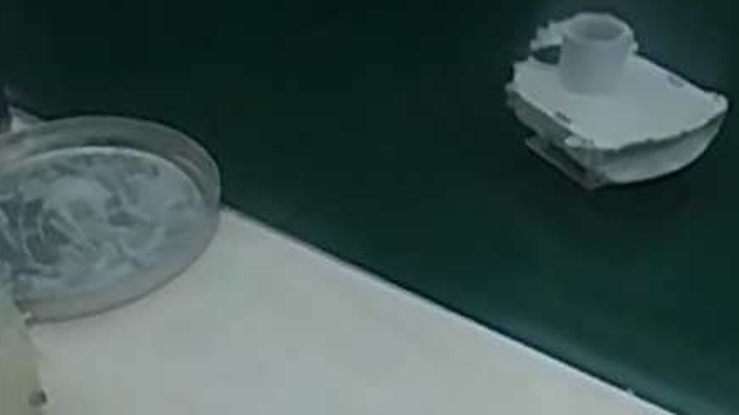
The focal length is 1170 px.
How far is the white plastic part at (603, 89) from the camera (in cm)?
50.0
